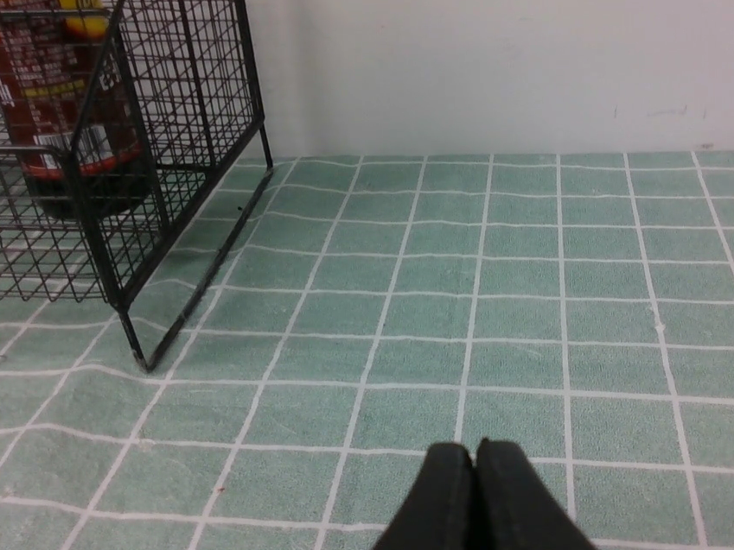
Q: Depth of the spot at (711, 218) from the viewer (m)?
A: 0.477
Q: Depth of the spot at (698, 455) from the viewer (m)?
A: 0.314
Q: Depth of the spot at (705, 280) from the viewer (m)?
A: 0.420
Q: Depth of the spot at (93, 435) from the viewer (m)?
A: 0.367
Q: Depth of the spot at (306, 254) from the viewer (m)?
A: 0.486
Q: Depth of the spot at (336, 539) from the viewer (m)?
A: 0.300
